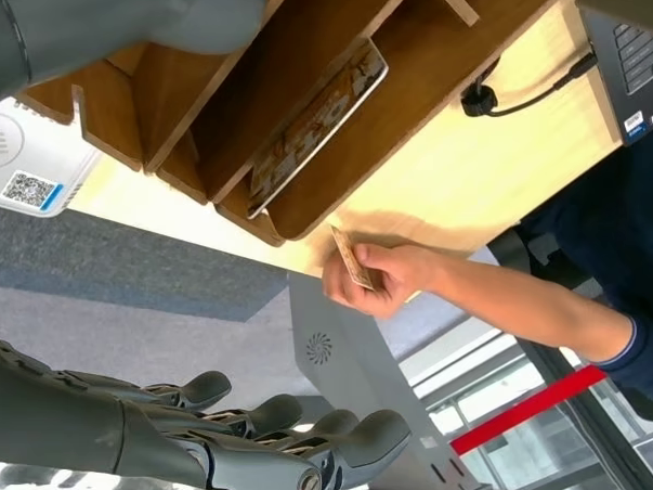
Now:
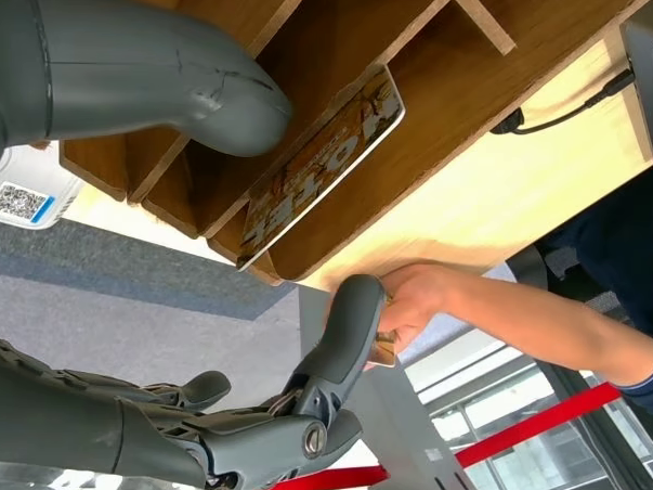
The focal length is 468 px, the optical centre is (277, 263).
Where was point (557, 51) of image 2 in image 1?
[513, 20]
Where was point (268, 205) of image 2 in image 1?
[271, 164]
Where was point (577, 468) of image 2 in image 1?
[570, 457]
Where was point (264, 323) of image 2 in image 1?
[256, 324]
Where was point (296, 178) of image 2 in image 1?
[295, 138]
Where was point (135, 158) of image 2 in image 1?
[148, 133]
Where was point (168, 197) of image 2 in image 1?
[178, 167]
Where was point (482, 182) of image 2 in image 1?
[462, 165]
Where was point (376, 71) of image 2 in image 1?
[361, 43]
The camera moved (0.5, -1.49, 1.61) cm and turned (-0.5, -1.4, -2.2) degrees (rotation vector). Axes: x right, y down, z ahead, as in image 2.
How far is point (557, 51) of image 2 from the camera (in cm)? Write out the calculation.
In image 1: (513, 20)
Lens distortion: small
Corrected for the turn = (513, 20) rotated by (0.5, 1.4, 2.2) degrees = (538, 21)
Disparity in y = 21 - 51 = -30 px
Pixels from centre = 21 - 263 = -242 px
Depth = (focal length * move down - pixels from centre * move ahead) / disparity = (468 * (-1.49) - (-242) * 1.61) / (-30) = (-697.32 - (-389.62)) / (-30) = -307.7 / (-30) = 10.3 cm
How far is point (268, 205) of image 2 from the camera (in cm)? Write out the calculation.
In image 1: (271, 164)
Lens distortion: small
Corrected for the turn = (271, 164) rotated by (0.5, 1.4, 2.2) degrees = (286, 160)
Disparity in y = 160 - 205 = -45 px
Pixels from centre = 160 - 263 = -103 px
Depth = (focal length * move down - pixels from centre * move ahead) / disparity = (468 * (-1.49) - (-103) * 1.61) / (-45) = (-697.32 - (-165.83)) / (-45) = -531.49 / (-45) = 11.8 cm
